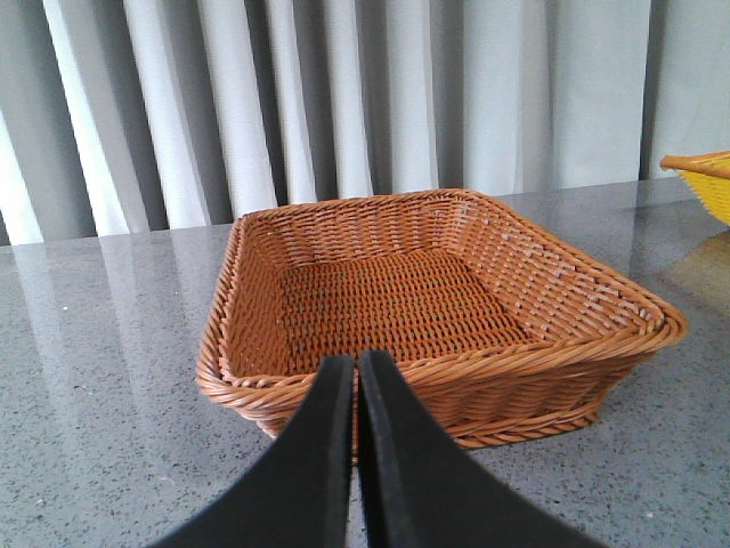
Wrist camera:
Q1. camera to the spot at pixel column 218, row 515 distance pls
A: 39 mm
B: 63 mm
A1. B: 63 mm

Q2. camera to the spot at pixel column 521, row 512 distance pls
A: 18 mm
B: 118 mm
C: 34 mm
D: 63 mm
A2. D: 63 mm

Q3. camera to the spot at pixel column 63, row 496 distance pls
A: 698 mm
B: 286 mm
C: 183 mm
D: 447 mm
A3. B: 286 mm

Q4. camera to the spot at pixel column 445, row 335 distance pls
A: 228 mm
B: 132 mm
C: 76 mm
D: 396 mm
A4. D: 396 mm

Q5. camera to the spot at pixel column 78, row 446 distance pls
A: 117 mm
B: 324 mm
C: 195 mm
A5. B: 324 mm

